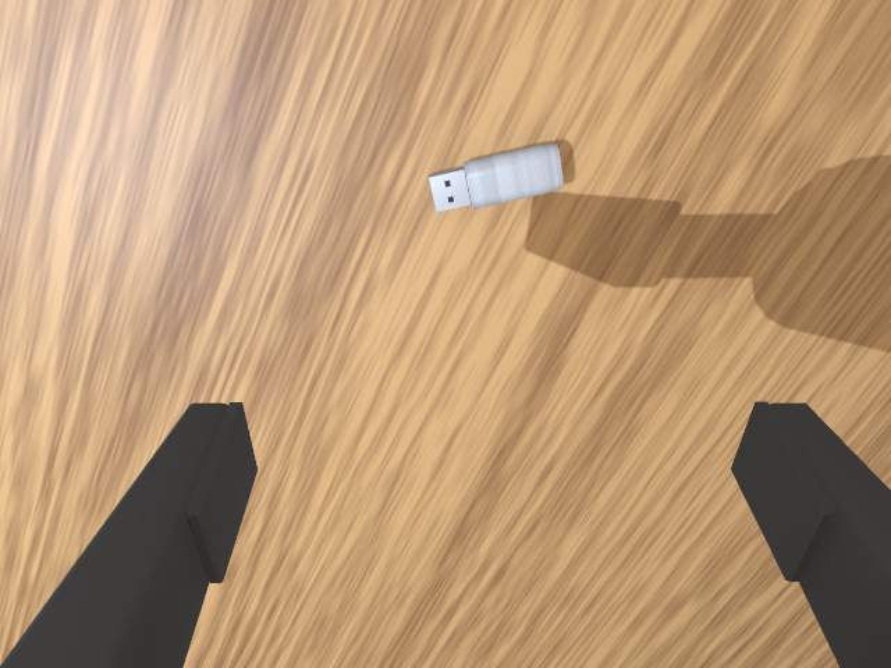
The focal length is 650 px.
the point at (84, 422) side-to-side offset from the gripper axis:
5.8 in left
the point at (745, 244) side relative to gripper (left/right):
right
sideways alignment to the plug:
0.3 in right
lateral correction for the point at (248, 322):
left
